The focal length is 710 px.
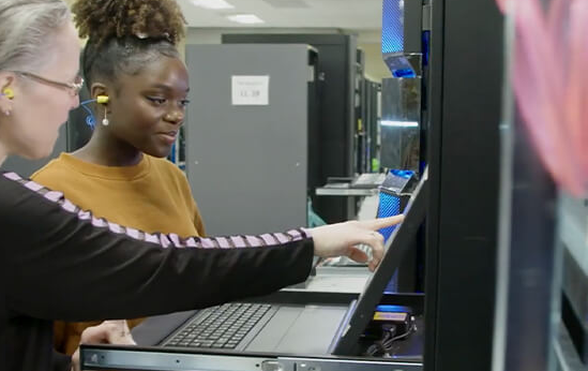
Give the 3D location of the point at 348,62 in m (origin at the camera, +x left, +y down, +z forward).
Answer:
(-0.39, -0.87, 5.05)

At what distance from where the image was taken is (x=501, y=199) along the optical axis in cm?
47

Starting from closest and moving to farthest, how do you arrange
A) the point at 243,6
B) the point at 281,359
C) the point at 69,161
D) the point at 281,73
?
the point at 281,359
the point at 69,161
the point at 281,73
the point at 243,6

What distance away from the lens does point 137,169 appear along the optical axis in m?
1.35

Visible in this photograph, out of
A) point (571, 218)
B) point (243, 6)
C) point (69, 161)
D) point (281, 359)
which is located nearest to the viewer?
point (571, 218)

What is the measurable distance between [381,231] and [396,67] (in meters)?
0.25

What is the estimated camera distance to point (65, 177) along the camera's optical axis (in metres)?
1.24

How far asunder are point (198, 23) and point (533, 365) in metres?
14.1

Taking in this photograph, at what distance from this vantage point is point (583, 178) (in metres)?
0.43

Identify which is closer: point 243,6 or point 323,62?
point 323,62

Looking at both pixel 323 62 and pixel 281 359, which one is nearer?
pixel 281 359

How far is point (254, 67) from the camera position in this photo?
4396 mm

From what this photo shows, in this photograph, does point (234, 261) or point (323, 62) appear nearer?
point (234, 261)

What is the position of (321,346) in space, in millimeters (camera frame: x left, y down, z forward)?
(-36, 208, 903)

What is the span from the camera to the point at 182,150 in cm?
566

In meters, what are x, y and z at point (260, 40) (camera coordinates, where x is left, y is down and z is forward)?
(0.24, -1.06, 5.27)

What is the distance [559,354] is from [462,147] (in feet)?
0.68

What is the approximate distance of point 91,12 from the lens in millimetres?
1377

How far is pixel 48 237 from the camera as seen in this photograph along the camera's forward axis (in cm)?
85

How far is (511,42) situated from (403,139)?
1.66 feet

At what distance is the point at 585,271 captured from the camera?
464mm

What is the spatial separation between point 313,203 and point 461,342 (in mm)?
4536

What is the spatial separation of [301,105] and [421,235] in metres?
3.31
